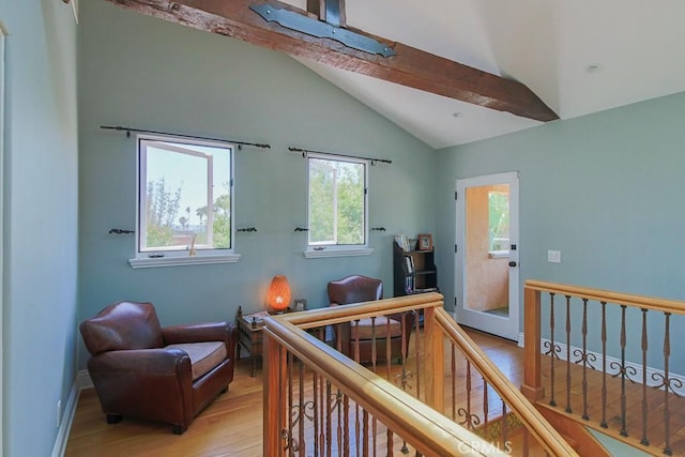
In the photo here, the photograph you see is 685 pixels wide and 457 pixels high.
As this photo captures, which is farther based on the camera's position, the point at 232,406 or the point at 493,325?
the point at 493,325

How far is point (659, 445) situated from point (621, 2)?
2929mm

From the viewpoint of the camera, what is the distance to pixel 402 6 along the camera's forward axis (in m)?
2.91

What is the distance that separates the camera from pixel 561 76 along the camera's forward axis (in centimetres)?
320

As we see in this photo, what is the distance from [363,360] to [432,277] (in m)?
1.90

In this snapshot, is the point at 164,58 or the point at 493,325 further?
the point at 493,325

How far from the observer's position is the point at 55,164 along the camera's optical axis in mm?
1973

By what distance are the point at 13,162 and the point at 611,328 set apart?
4.55m

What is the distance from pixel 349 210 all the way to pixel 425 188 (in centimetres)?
134

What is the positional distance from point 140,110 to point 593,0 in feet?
12.1

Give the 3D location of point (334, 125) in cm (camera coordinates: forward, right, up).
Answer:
(441, -10, 126)

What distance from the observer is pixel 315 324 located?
1.60 metres

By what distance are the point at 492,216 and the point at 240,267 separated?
3449mm

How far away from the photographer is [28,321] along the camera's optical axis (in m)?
1.49

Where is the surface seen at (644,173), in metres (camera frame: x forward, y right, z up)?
(3.23, 2.73, 0.49)

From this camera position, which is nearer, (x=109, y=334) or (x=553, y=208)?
(x=109, y=334)

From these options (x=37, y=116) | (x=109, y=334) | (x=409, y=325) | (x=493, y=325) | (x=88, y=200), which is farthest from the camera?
(x=493, y=325)

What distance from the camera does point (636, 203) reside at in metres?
3.29

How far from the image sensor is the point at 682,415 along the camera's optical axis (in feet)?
8.93

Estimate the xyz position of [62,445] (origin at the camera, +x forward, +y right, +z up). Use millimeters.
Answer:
(2207, -1725, -1339)

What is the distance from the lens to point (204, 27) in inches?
81.9

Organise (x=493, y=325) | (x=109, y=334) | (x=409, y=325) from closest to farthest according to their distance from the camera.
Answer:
(x=109, y=334), (x=409, y=325), (x=493, y=325)

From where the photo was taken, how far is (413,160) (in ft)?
16.8
